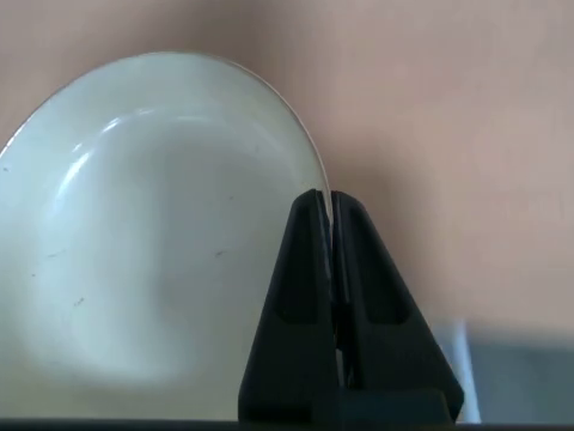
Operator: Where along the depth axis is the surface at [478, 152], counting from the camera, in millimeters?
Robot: 165 mm
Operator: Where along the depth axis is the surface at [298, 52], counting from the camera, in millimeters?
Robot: 190 mm
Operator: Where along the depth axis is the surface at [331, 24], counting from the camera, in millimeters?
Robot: 190 mm
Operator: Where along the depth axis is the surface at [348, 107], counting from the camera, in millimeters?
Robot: 179 mm
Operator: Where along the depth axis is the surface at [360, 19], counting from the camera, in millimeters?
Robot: 188 mm
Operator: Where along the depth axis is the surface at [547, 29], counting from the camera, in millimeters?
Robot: 172 mm
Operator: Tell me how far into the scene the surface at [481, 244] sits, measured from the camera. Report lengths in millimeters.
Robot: 156 mm
